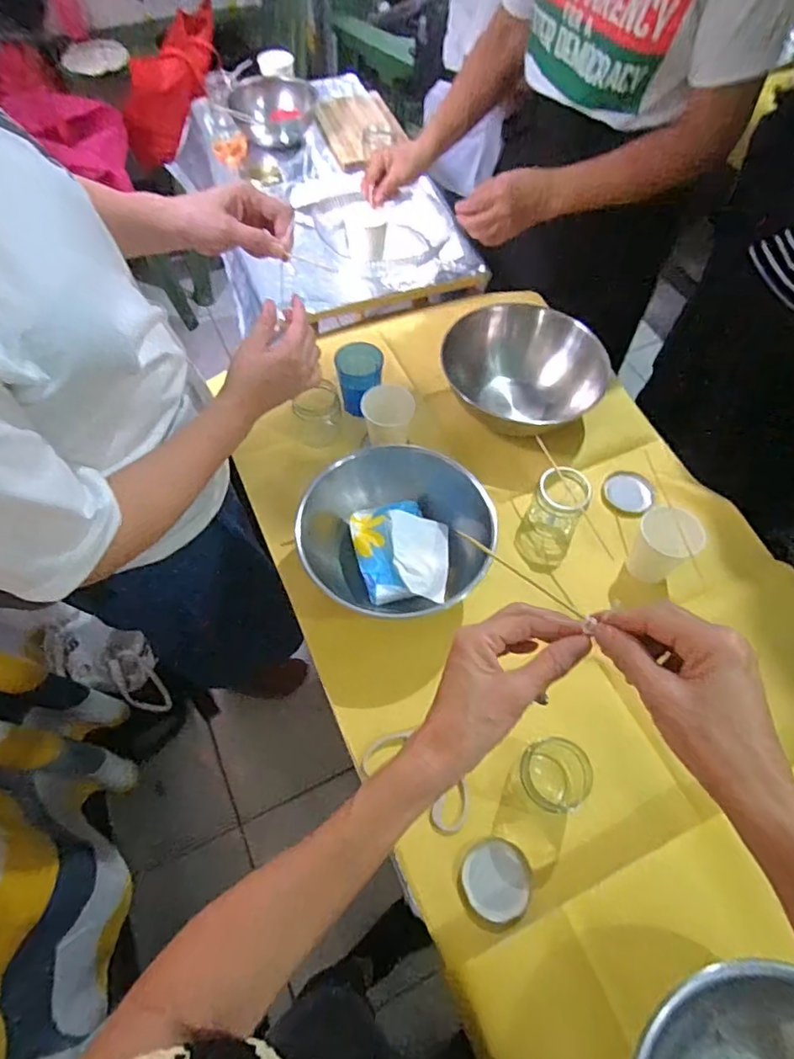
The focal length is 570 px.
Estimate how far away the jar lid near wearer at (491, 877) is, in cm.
57.4
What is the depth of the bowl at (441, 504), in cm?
71.9
